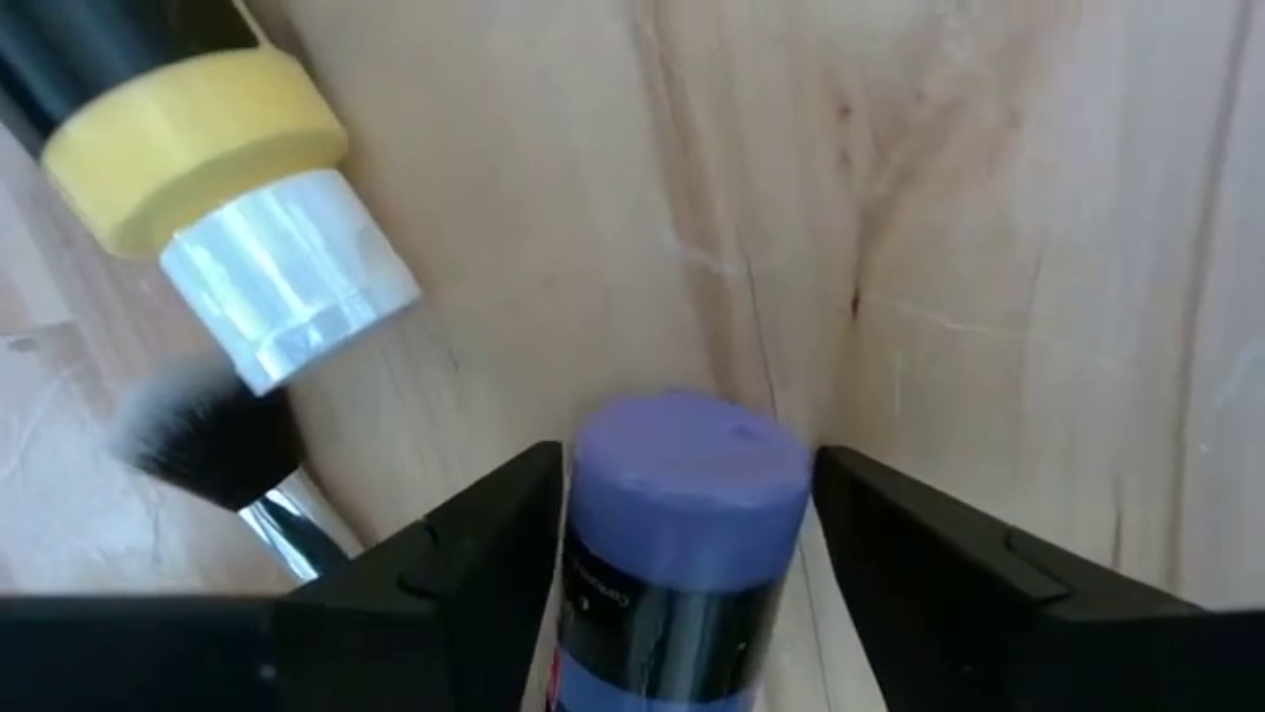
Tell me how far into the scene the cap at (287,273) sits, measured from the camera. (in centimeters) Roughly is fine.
~8 centimeters.

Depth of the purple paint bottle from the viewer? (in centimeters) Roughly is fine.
~8 centimeters.

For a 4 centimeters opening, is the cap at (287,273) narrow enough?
Yes.

